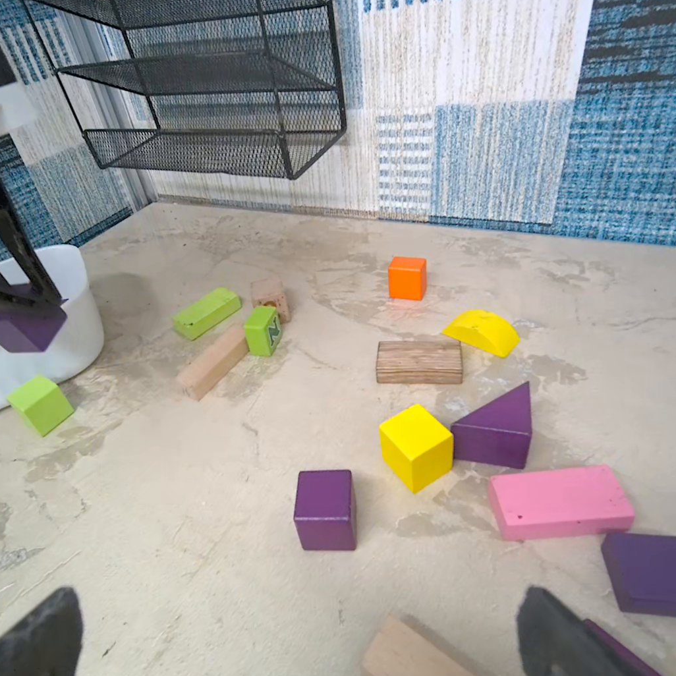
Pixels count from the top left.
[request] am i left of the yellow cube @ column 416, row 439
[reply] Yes
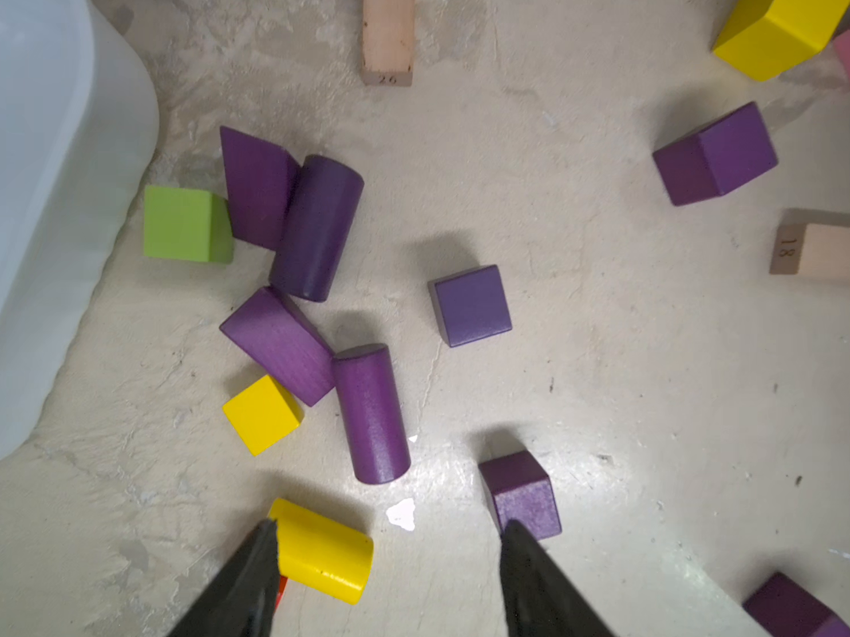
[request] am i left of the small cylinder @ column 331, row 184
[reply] No
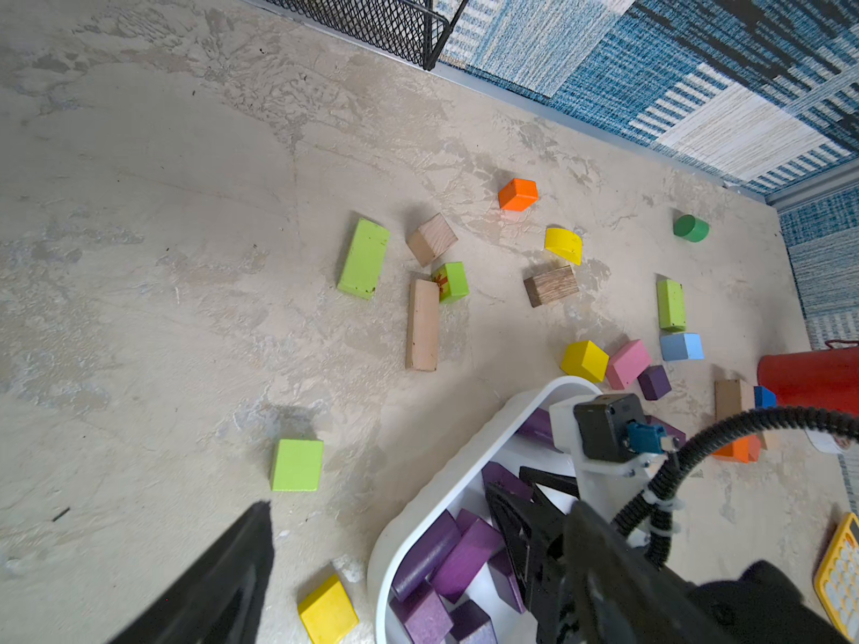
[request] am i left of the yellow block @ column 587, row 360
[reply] Yes
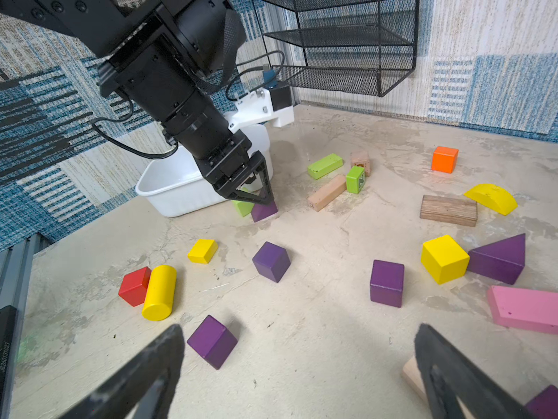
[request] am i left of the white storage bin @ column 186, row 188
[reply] No
